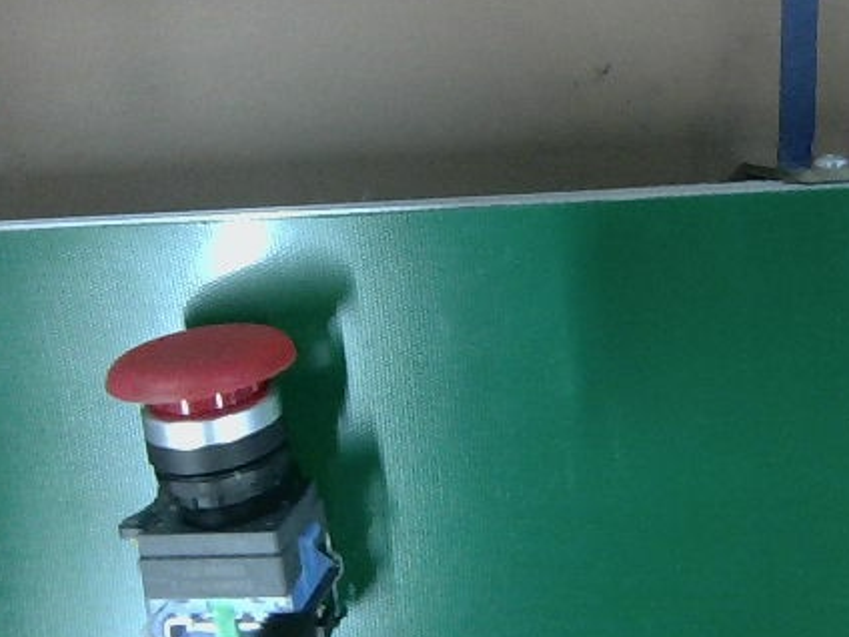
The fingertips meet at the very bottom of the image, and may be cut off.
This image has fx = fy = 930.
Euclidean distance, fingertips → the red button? About 97 mm.
